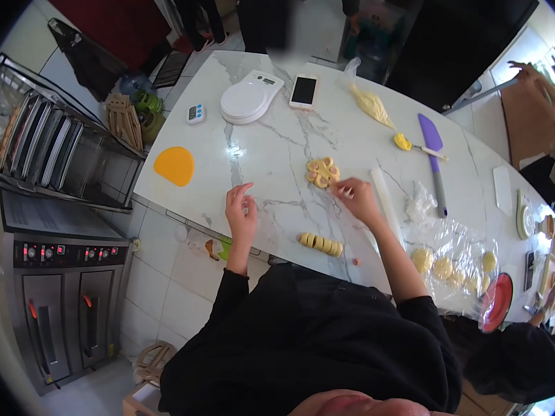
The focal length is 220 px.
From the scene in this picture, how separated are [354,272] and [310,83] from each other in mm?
544

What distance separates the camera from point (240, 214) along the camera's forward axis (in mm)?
433

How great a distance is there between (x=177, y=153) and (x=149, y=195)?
152mm

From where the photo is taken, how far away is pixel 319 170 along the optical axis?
1.698 ft

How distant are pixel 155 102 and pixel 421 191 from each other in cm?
192.8

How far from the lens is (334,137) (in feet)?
1.780

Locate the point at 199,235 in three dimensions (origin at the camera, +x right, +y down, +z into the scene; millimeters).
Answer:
(-407, 139, 1070)

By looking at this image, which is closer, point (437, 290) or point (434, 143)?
point (437, 290)

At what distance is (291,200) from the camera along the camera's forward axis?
20.83 inches

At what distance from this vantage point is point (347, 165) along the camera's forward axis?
527mm

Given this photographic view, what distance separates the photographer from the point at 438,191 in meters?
0.477

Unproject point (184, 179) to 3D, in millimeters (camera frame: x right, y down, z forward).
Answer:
(-261, -81, 568)

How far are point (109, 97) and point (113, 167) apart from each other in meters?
0.783

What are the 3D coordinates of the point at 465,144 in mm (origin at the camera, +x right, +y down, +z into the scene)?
(633, -221, 501)

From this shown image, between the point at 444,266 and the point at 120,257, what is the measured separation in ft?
5.769

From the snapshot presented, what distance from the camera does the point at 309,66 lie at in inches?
23.57

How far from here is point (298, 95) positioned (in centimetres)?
55.8

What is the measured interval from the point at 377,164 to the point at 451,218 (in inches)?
10.98

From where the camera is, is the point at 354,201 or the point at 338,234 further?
the point at 338,234

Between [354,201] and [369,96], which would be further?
[369,96]

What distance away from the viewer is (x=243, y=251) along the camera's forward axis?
16.71 inches
